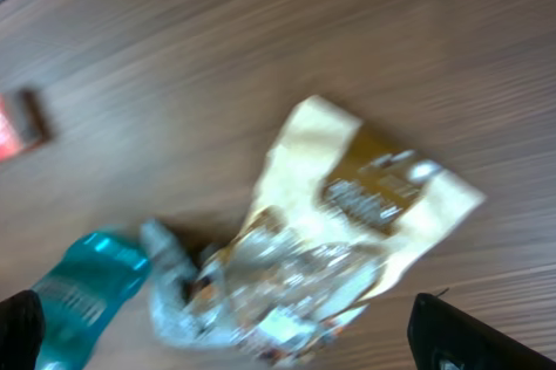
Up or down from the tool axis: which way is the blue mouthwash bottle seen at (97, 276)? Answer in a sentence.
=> To aim directly at the blue mouthwash bottle seen at (97, 276), the end effector must shift, in its own frame, down.
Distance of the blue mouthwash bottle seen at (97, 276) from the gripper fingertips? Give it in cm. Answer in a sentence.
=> Measured from the fingertips, the blue mouthwash bottle seen at (97, 276) is 25.1cm away.
